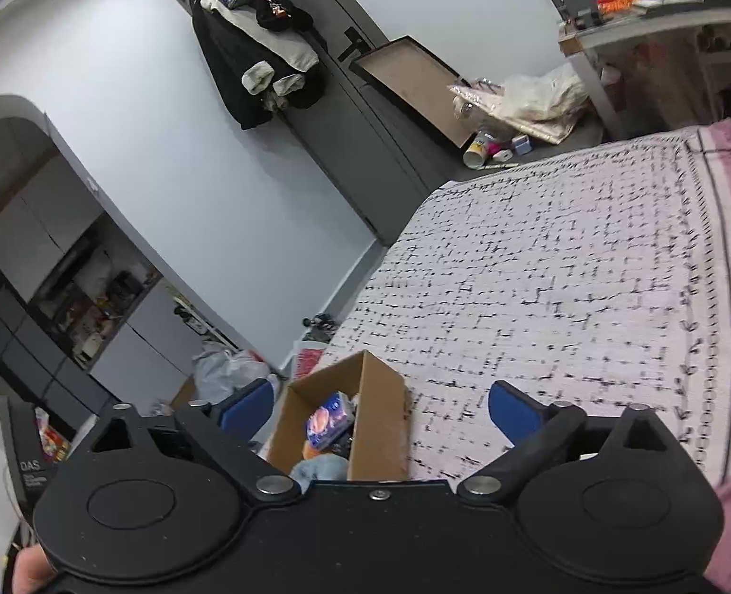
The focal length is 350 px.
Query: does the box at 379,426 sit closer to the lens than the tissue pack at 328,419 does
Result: yes
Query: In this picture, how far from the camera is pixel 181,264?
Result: approx. 131.0 cm
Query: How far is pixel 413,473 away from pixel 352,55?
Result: approx. 137.0 cm
